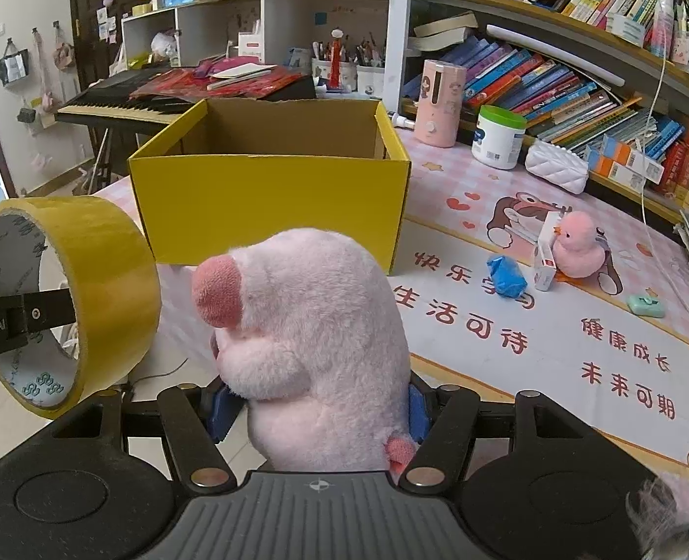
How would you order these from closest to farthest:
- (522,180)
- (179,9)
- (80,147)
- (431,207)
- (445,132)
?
(431,207) → (522,180) → (445,132) → (179,9) → (80,147)

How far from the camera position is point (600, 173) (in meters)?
0.60

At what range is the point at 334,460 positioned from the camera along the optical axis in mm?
97

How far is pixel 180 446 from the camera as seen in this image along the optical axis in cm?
6.2

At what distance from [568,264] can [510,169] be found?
13.18 inches

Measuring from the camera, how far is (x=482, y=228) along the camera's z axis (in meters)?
0.45

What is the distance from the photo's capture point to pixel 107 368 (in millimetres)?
106

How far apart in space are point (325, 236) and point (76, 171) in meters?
2.89

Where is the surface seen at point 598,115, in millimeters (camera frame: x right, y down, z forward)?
(547, -346, 582)

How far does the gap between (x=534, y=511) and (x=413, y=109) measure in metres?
0.82

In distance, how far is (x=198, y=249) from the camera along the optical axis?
1.102 ft

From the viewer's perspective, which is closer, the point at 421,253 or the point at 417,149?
the point at 421,253

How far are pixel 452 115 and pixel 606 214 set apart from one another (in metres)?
0.35

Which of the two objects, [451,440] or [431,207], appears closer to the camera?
[451,440]

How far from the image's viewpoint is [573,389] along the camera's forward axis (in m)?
0.27

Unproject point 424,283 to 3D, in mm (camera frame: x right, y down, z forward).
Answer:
(80, 4, 358)

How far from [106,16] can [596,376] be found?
2510mm

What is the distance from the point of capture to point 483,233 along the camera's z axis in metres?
0.44

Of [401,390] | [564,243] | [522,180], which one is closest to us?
[401,390]

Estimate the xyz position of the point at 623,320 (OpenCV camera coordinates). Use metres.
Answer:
(0.335, 0.046, 0.341)

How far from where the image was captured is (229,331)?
0.10 m

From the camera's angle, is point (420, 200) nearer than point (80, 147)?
Yes

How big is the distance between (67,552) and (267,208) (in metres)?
0.30
